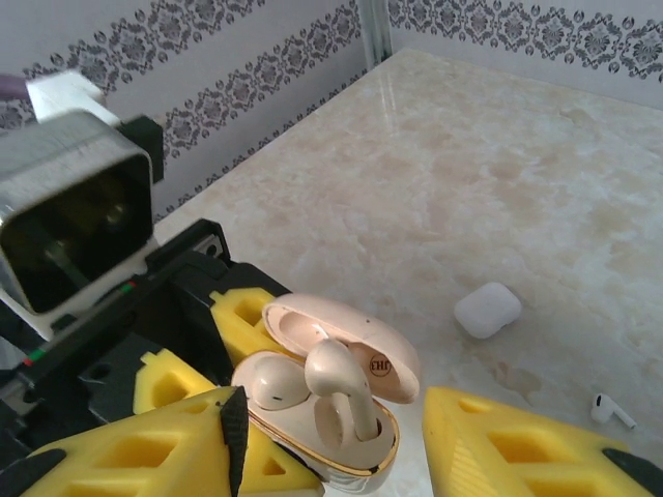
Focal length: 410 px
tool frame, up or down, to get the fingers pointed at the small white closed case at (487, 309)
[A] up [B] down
[B] down
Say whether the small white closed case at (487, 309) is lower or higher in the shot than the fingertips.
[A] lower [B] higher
[B] higher
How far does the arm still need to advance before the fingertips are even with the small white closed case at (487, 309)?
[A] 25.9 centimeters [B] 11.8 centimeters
[A] 25.9 centimeters
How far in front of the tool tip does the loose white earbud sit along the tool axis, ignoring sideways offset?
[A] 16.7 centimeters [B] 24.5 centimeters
[A] 16.7 centimeters
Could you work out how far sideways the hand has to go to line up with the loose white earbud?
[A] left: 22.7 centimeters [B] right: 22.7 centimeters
[B] right: 22.7 centimeters
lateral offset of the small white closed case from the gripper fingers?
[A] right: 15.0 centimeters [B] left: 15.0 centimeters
[A] right: 15.0 centimeters
